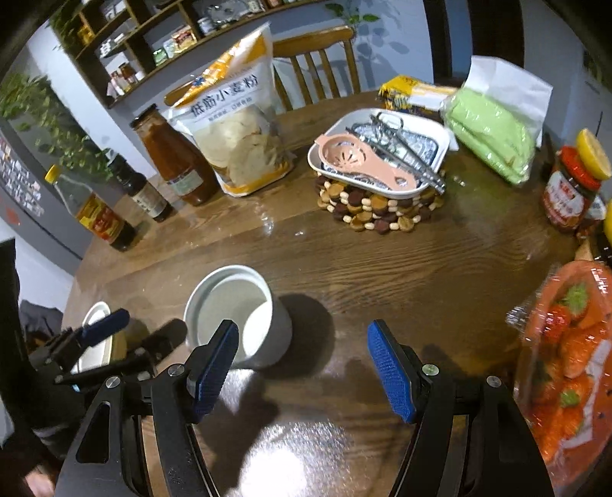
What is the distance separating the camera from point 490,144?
0.194m

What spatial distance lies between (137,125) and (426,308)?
0.417m

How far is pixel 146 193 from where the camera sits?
1.101 ft

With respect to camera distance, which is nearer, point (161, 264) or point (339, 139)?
point (339, 139)

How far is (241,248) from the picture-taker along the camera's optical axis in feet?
0.941

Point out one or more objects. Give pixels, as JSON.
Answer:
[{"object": "strawberry tray", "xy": [570, 356]}]

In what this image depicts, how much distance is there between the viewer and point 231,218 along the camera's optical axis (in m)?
0.322

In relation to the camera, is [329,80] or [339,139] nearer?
[339,139]

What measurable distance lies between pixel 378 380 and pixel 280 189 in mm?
268

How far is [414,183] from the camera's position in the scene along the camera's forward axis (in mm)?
213

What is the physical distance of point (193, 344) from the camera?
0.171 metres

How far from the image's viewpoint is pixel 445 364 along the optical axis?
15.8cm

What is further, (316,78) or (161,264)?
(316,78)

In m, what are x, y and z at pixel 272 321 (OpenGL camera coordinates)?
(-0.022, -0.042, -0.161)

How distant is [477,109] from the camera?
18.3 centimetres

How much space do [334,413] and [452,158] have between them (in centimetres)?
34.1

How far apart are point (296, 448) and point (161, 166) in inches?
15.57

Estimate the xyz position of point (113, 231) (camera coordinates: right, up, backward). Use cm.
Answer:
(-37.9, 6.0, -35.5)
